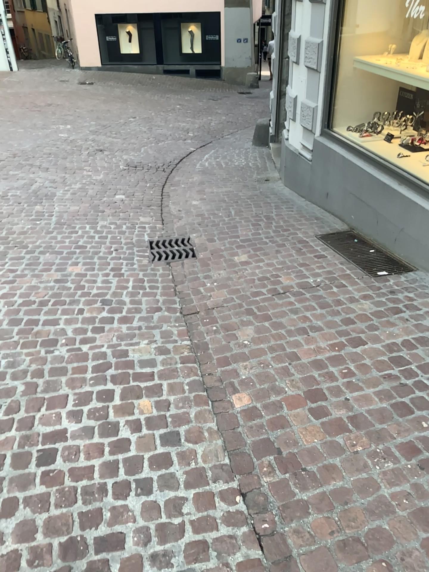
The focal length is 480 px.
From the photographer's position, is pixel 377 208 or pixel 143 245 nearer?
pixel 377 208

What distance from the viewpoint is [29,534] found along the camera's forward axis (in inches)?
65.0

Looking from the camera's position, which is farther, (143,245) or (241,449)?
(143,245)

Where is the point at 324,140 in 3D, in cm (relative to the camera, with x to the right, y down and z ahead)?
(103, -130, 448)

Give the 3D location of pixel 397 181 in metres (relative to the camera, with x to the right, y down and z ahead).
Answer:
(1.38, -0.74, 3.60)

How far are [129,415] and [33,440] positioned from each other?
41 cm

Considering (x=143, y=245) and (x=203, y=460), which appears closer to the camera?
(x=203, y=460)

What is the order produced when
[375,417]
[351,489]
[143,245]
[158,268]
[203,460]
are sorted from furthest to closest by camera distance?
[143,245] → [158,268] → [375,417] → [203,460] → [351,489]

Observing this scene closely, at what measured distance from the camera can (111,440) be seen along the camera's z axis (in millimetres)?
2039

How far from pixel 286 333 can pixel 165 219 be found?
2.24 metres

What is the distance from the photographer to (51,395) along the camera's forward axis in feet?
7.51

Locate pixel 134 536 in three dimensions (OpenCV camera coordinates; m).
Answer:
(-0.27, 0.88, 1.65)

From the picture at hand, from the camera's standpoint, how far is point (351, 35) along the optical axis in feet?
13.8

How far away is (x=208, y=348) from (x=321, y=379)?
66 centimetres

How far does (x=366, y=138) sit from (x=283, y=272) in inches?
74.1

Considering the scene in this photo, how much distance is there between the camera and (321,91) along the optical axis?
4387 millimetres

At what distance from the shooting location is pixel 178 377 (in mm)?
2455

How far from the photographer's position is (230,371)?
2.50m

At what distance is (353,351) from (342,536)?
1.10 m

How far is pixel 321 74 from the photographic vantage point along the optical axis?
4324mm

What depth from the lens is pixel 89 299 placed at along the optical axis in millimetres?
3188

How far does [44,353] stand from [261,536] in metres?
1.53

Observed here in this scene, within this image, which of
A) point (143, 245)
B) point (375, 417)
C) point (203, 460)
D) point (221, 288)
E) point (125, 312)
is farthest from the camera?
point (143, 245)
